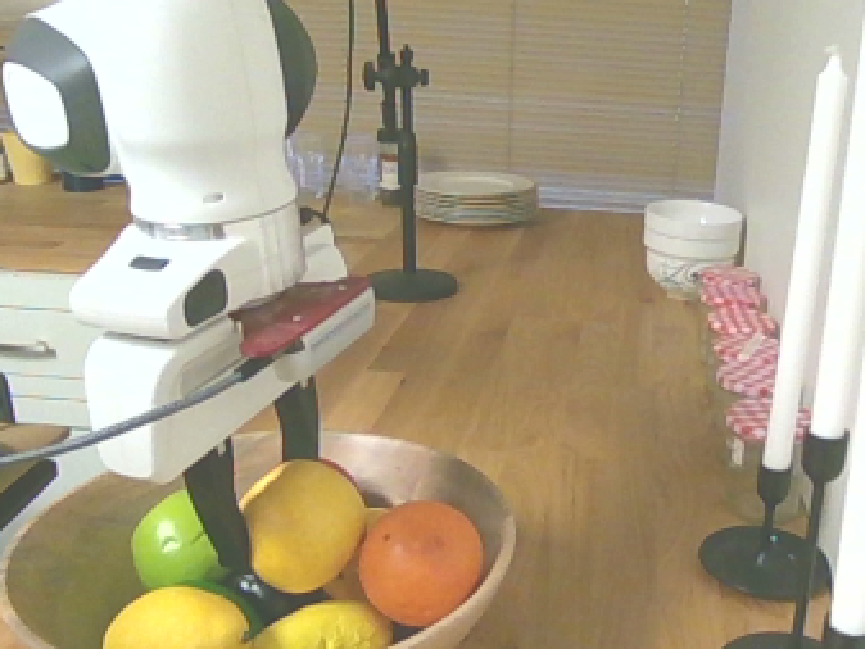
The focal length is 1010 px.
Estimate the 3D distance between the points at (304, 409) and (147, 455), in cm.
14.2
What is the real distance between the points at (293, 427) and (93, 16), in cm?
26.5
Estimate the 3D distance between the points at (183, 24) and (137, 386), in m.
0.176
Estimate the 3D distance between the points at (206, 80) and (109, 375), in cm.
15.3
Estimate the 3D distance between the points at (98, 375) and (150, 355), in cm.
3.2
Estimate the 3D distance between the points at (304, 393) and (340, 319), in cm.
5.3
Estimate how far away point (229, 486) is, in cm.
58.2
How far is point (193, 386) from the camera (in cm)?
53.2
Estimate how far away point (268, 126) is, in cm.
51.9
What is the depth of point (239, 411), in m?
0.571
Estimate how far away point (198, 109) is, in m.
0.492
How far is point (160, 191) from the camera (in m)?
0.512
